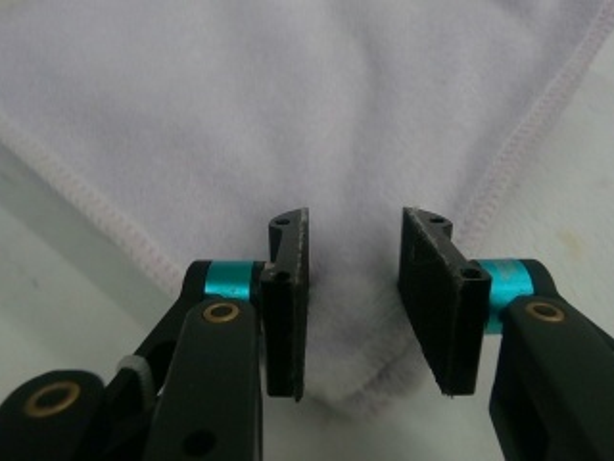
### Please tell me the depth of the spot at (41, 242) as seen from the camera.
13.7 cm

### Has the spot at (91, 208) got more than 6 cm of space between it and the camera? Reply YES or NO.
YES

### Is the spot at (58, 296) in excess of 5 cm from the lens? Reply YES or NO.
YES

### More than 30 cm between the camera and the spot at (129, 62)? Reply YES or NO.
NO

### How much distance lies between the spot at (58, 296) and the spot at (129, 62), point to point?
7.9 cm

